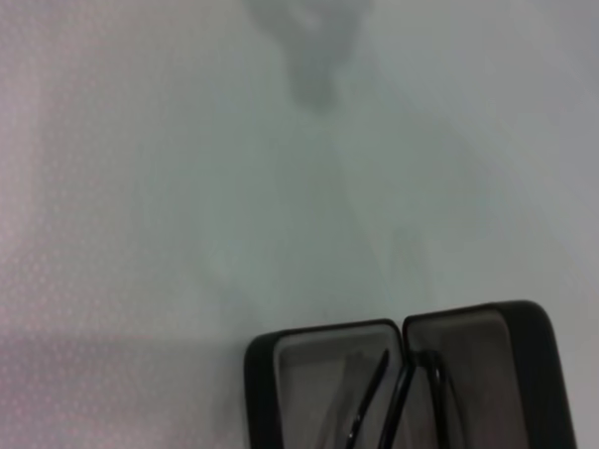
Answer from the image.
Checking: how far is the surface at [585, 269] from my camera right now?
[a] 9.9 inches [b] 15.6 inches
b
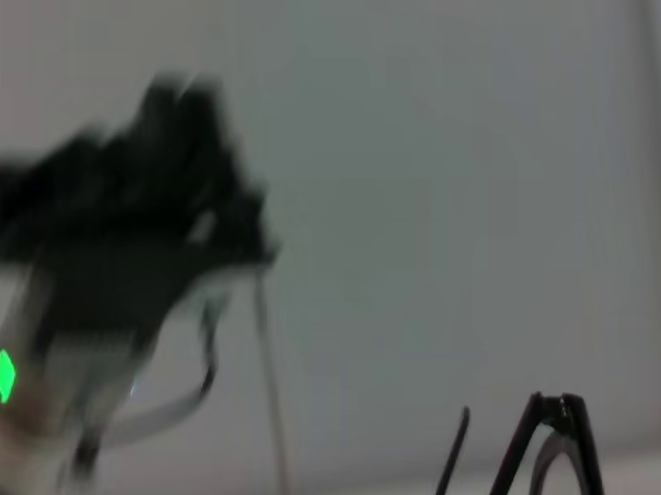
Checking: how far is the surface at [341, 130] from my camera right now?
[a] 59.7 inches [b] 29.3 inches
b
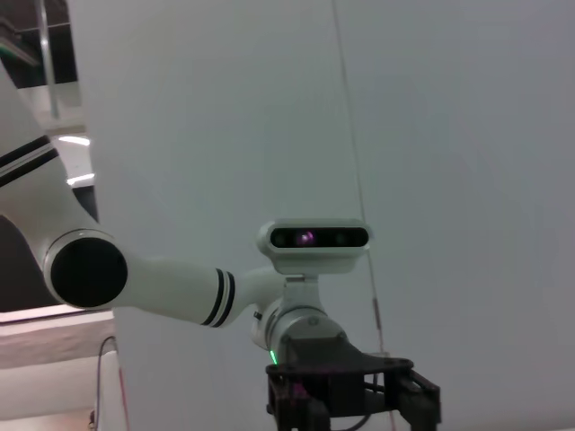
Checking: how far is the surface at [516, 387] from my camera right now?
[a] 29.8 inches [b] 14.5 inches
a
